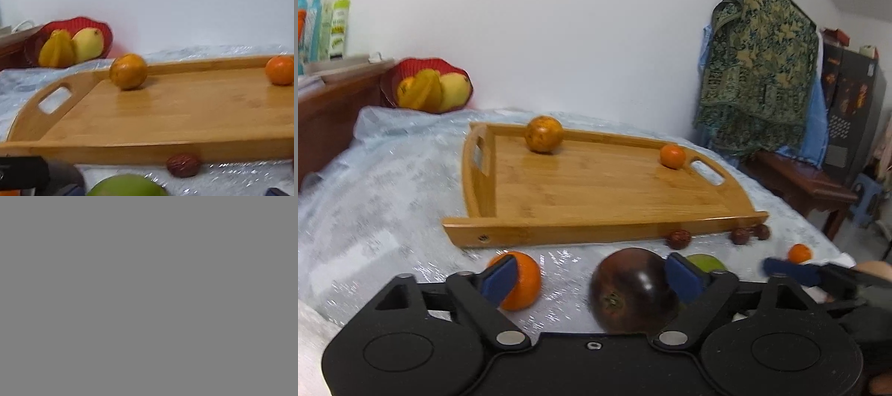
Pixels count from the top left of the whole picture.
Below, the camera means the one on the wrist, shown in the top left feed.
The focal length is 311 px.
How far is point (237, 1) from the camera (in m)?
0.75
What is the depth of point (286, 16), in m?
0.74
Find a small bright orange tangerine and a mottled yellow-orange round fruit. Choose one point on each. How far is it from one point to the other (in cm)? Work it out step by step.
Small bright orange tangerine: at (281, 70), depth: about 37.2 cm
Mottled yellow-orange round fruit: at (128, 71), depth: about 42.0 cm
Gap in the image plane: about 19.7 cm
Depth gap = 42.0 - 37.2 = 4.8 cm
Distance = sqrt(gap in the image plane^2 + depth gap^2) = sqrt(19.7^2 + 4.8^2) = 20.3 cm
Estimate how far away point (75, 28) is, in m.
0.78
